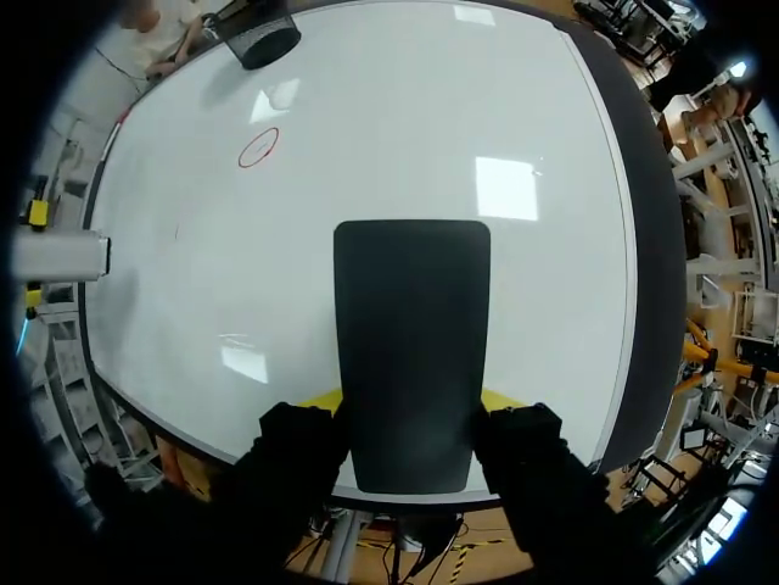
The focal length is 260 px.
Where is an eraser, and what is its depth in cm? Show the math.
Position in the image: (413, 354)
Opposite edges: (338, 357), (485, 357)
Apparent span = 485 - 338 = 147 px
Real span ≈ 4.9 cm
Depth = focal length * real span / apparent span = 260 * 4.9 / 147 = 8.7 cm
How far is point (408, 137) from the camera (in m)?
0.17
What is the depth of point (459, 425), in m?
0.08
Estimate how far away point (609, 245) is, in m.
0.17
